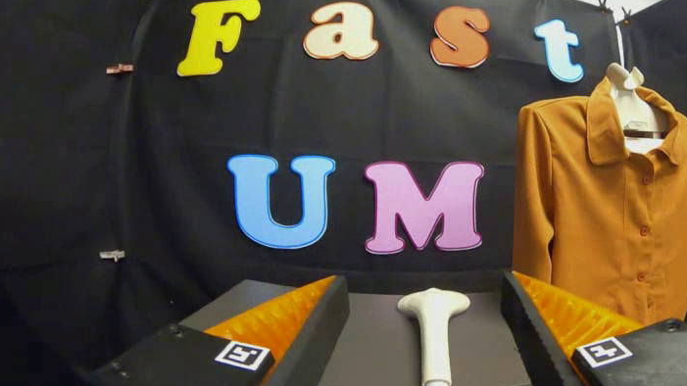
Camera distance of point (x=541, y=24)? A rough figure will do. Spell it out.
Eighty-one centimetres.
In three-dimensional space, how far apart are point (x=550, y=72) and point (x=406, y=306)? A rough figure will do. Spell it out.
Ninety-five centimetres.
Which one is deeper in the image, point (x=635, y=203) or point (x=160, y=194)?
Point (x=160, y=194).
